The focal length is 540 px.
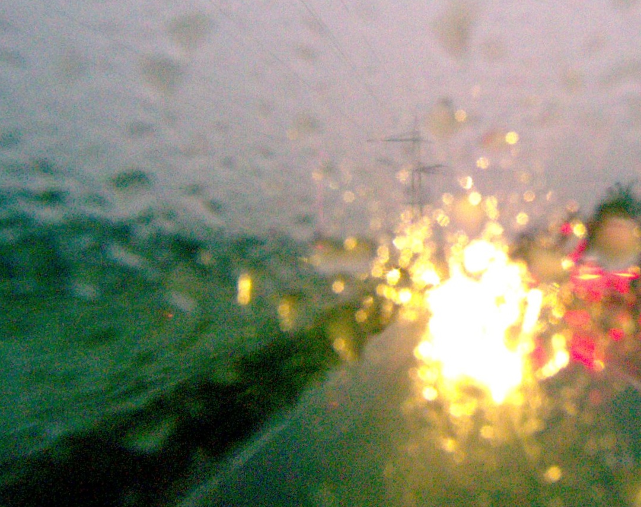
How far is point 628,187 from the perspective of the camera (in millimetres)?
42851

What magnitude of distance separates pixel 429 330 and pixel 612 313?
169 inches

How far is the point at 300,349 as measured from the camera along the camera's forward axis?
11.0 metres

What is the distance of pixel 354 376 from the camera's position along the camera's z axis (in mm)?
8089

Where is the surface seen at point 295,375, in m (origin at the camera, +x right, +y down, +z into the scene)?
(-0.27, 1.89, 8.73)

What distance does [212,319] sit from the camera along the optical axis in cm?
4743

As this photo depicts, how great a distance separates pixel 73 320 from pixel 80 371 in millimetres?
24932

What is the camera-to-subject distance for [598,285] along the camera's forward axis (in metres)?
11.2

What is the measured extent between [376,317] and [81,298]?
221 ft

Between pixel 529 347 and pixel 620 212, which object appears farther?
pixel 620 212

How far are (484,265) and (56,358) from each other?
2219 cm

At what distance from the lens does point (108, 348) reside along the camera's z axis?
3439cm

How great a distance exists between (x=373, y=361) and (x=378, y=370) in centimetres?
82

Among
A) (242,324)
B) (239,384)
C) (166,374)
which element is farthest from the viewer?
(242,324)

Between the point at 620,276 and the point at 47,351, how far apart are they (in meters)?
31.6

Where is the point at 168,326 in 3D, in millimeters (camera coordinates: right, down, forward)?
(-10222, 5426, 43763)

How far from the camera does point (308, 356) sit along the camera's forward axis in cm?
983

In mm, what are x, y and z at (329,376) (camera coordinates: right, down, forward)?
(247, 1879, 8433)

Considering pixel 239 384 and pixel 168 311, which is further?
pixel 168 311

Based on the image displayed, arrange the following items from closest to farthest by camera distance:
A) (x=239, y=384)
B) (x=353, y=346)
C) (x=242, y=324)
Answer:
(x=239, y=384) → (x=353, y=346) → (x=242, y=324)

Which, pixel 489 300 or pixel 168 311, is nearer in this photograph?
pixel 489 300

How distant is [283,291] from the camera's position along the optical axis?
83688 mm

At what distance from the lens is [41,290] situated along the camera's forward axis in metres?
93.6
